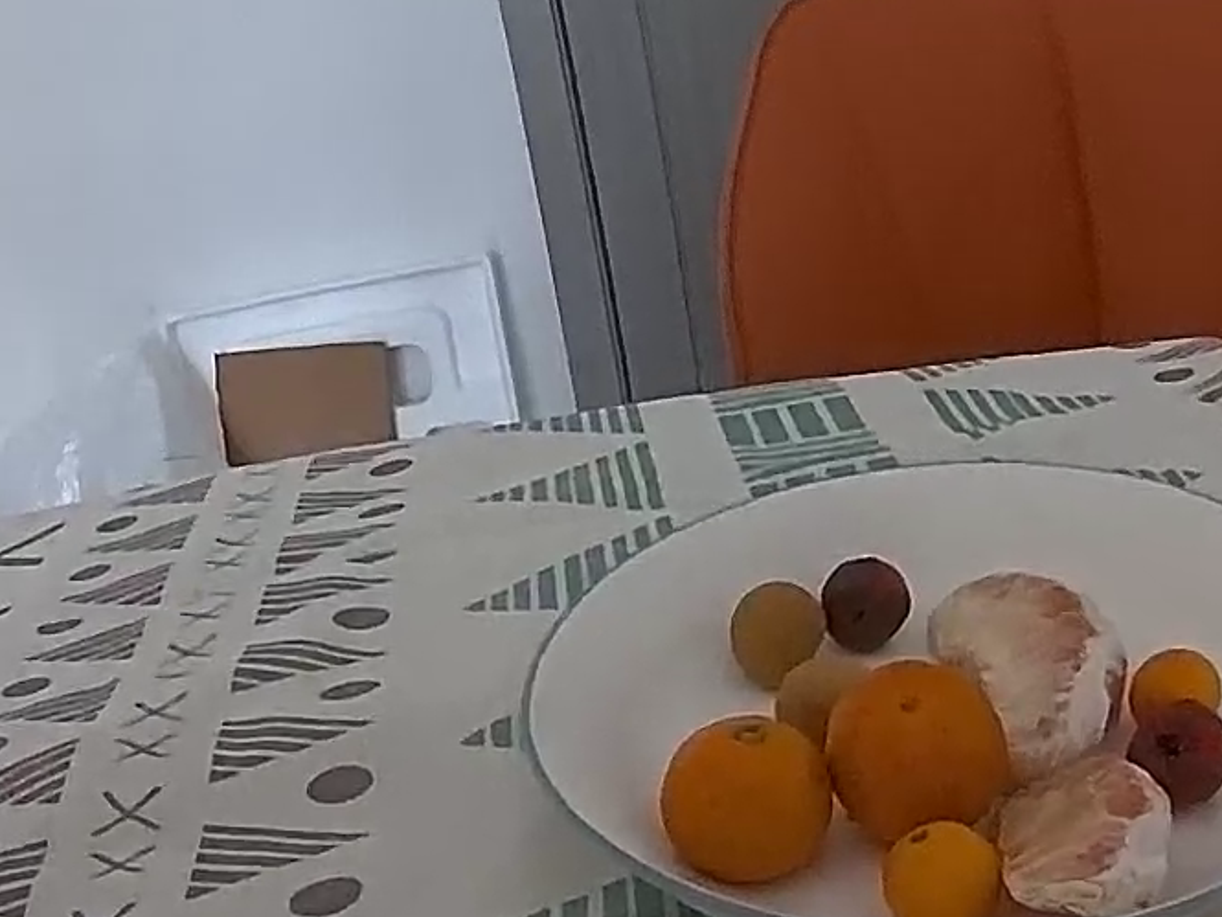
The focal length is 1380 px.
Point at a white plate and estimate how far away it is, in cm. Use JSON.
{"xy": [634, 669], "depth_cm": 35.7}
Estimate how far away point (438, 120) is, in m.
1.684
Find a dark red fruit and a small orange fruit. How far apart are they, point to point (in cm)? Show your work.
Dark red fruit: pixel (1186, 743), depth ≈ 28.3 cm
Small orange fruit: pixel (746, 802), depth ≈ 28.9 cm
Gap in the image plane ≈ 10.2 cm
Depth gap = 28.9 - 28.3 = 0.6 cm
Distance = √(gap in the image plane² + depth gap²) = √(10.2² + 0.6²) = 10.2 cm
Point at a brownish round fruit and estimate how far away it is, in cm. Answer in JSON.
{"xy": [870, 603], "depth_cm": 36.5}
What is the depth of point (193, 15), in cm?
163.3
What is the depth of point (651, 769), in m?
0.331
